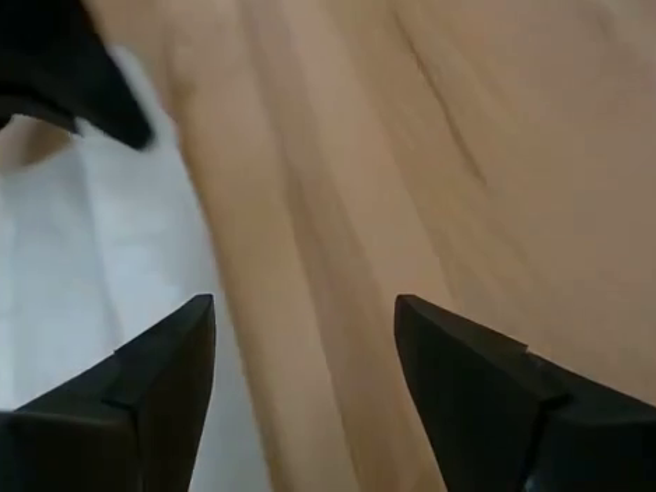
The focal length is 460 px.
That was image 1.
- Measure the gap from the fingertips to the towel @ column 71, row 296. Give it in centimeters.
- approx. 15.0 cm
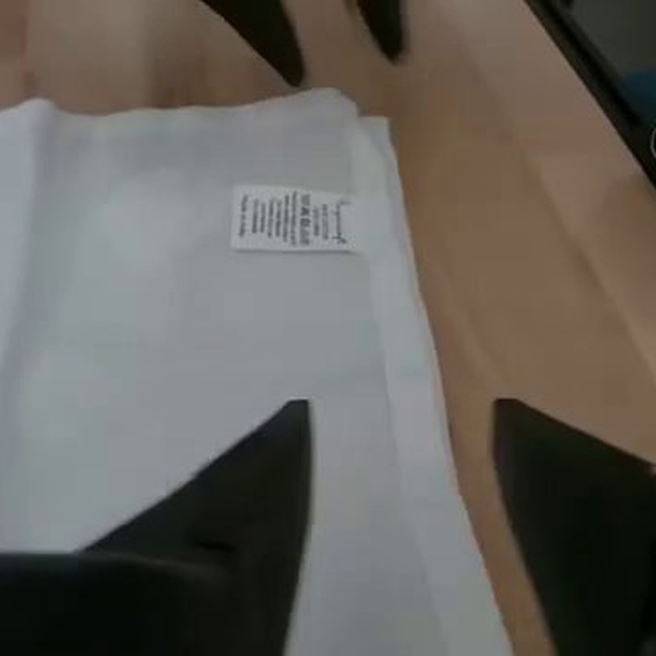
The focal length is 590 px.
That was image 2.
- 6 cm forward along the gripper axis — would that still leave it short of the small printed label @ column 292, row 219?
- yes
